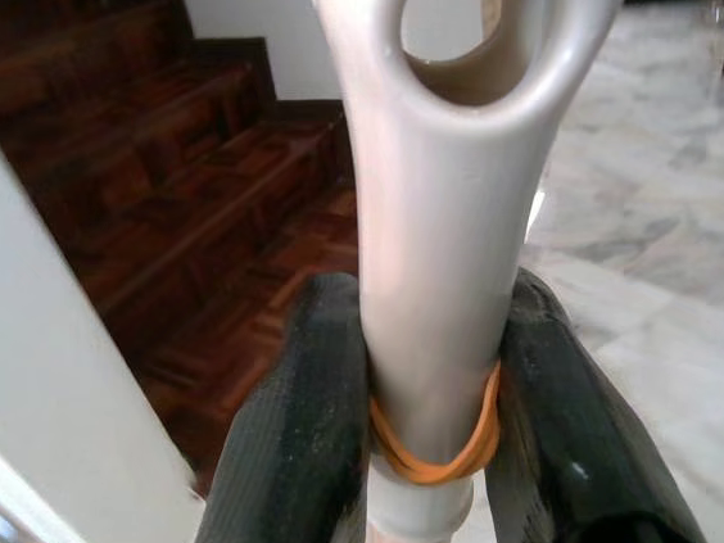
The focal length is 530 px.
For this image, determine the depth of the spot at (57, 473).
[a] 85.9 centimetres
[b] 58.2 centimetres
[b] 58.2 centimetres
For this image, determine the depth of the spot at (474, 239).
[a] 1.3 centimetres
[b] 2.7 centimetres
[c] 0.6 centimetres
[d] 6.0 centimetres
[d] 6.0 centimetres
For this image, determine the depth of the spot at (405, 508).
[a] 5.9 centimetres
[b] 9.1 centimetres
[b] 9.1 centimetres
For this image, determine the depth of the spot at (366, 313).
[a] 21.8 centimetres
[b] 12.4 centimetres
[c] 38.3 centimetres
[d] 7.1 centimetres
[d] 7.1 centimetres
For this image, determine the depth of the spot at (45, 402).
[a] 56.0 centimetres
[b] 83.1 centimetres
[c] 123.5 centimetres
[a] 56.0 centimetres
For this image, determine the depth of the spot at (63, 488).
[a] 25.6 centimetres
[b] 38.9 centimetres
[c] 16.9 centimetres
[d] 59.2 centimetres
[d] 59.2 centimetres
